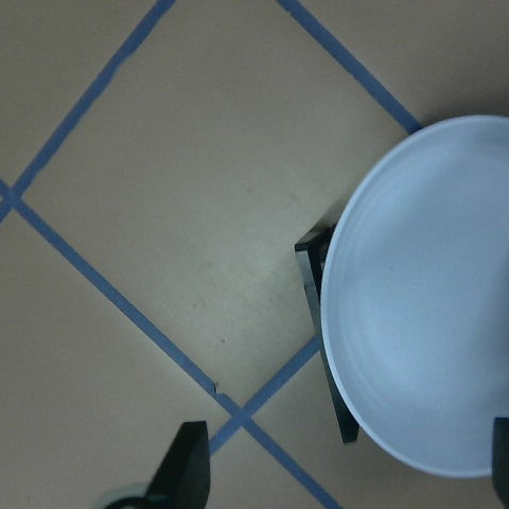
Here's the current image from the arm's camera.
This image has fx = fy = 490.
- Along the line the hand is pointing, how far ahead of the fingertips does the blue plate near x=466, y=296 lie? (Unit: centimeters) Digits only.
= 14.9
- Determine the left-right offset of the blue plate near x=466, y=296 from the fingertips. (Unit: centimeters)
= 8.6 right
